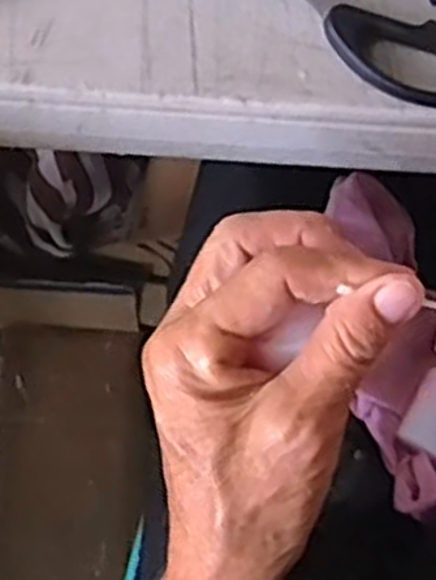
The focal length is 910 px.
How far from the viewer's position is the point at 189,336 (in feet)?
0.917

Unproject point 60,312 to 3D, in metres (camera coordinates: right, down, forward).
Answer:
(-0.139, 0.019, 0.810)

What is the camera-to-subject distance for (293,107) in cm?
33.7

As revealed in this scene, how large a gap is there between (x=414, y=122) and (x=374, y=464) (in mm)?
187

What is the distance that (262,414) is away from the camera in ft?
0.908

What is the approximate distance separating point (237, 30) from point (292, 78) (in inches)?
1.13

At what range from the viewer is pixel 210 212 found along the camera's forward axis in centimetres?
56.5

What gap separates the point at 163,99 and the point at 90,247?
394mm

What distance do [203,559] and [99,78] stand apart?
169mm

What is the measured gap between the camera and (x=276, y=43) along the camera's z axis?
339 mm

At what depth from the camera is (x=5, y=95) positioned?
1.086ft

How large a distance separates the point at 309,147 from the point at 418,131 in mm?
42

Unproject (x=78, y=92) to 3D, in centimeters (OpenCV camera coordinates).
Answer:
(-5.2, -7.3, 33.0)

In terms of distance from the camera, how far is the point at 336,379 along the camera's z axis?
0.900ft

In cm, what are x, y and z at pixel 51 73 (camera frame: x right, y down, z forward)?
(-6.2, -8.0, 32.9)

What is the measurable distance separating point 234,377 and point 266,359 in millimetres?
16

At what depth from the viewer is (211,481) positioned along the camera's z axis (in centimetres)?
27.9

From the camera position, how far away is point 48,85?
1.077ft
